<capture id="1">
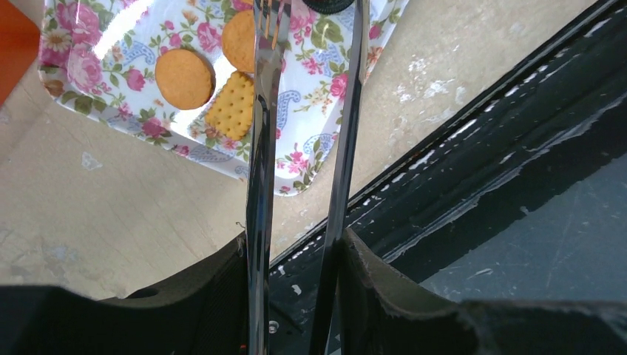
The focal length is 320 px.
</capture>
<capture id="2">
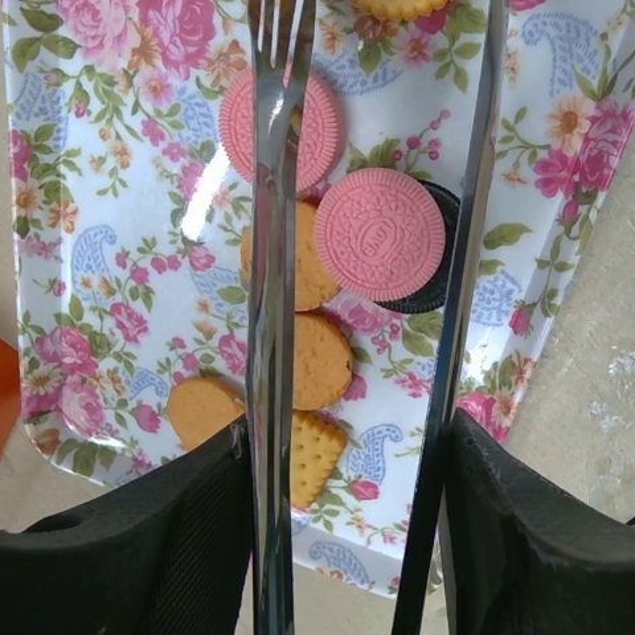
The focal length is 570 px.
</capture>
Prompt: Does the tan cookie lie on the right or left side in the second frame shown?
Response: left

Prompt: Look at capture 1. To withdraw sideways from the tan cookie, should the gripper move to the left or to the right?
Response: right

